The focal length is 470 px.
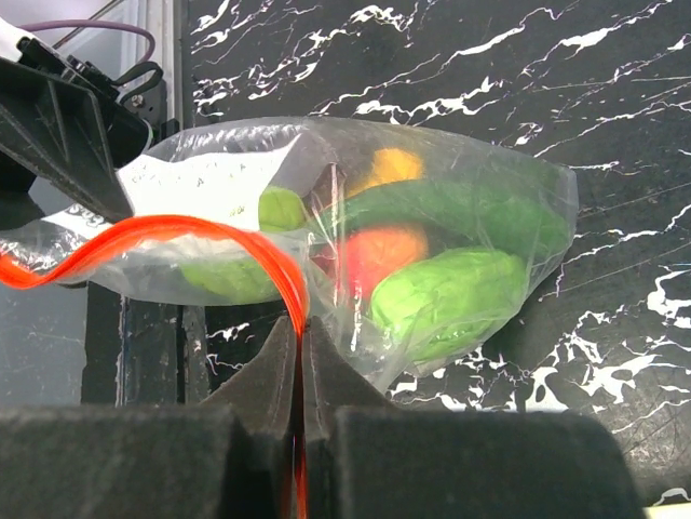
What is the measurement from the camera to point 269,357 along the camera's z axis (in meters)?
0.10

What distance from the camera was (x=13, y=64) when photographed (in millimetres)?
204

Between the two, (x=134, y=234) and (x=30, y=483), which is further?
(x=134, y=234)

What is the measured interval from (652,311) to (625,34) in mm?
191

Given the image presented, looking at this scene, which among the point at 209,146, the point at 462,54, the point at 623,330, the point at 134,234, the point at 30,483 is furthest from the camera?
the point at 462,54

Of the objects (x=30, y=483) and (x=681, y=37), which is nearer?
(x=30, y=483)

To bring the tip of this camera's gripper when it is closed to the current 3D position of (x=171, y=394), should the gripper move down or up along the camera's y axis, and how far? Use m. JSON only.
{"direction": "down", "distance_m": 0.096}

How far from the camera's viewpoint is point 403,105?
1.271 ft

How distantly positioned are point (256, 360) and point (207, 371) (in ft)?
1.00

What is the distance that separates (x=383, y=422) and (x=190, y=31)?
2.054ft

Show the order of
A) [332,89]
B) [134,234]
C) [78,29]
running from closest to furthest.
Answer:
[134,234], [332,89], [78,29]

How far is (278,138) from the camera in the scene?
199mm

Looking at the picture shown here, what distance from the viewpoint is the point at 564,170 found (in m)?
0.32

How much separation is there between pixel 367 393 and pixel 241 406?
0.077 ft

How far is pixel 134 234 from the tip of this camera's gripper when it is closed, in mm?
77

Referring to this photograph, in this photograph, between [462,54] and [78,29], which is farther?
[78,29]

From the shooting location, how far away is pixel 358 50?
16.85 inches

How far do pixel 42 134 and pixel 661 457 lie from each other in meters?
0.35

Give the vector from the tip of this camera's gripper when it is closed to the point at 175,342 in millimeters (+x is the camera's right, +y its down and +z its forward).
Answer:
(-139, 54, 262)

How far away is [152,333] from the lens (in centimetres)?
42.4

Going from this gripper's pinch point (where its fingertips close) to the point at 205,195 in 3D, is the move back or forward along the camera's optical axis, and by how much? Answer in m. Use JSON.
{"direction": "forward", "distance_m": 0.050}

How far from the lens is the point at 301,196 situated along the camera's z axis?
0.19 meters

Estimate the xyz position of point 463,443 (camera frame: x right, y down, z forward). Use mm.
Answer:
(8, 13, 33)

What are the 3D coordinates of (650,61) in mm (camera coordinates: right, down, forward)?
(196, -128, 318)

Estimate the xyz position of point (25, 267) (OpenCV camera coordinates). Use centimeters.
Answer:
(-15.2, 0.4, 20.9)

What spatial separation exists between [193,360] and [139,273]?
0.23 metres

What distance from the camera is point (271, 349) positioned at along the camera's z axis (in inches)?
4.33
